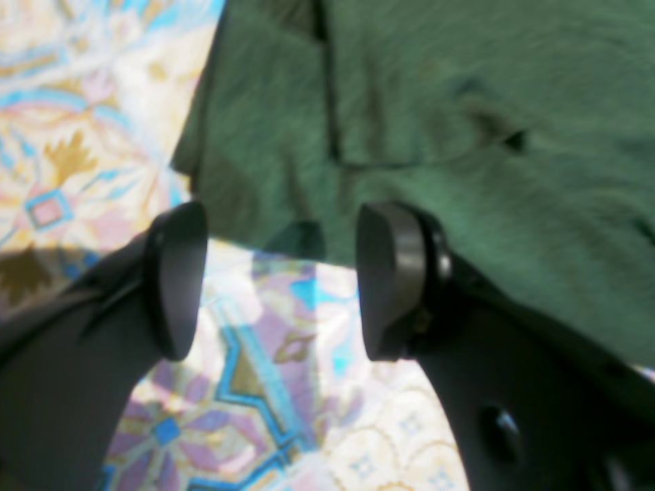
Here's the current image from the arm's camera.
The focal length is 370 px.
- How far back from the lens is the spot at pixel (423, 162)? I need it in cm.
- Roughly 18.5 centimetres from the viewpoint.
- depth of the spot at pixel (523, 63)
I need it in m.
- Around 0.220 metres.
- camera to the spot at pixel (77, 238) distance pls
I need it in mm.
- I'd estimate 124 millimetres.
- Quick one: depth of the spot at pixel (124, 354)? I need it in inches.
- Estimated at 3.0 inches.
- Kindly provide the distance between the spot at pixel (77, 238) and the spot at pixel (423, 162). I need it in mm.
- Best guess: 153 millimetres.
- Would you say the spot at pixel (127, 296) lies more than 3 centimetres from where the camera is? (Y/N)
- Y
